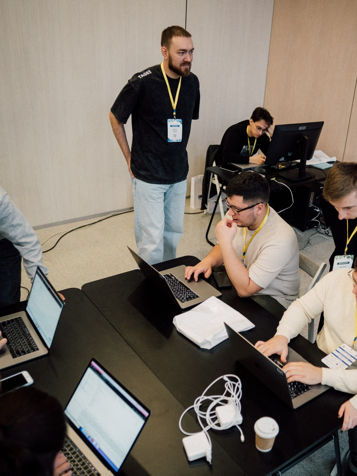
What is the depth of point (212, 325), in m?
2.19
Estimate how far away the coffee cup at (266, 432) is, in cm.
161.0
